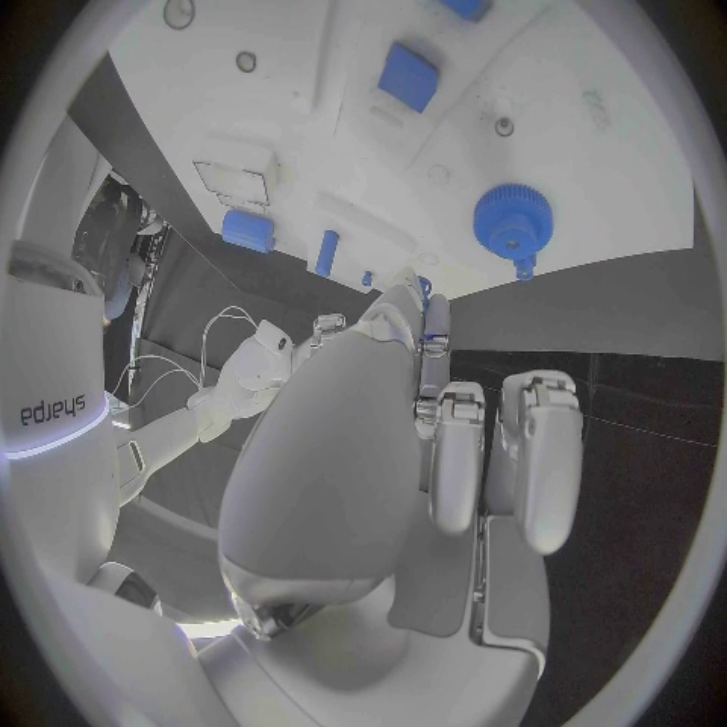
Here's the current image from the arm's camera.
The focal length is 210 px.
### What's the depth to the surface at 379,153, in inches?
4.1 in.

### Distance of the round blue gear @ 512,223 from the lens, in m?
It's about 0.108 m away.

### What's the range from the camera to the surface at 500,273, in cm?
The camera is 19.6 cm from the surface at 500,273.

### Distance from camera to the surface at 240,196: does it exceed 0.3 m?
No

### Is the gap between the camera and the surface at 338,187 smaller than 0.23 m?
Yes

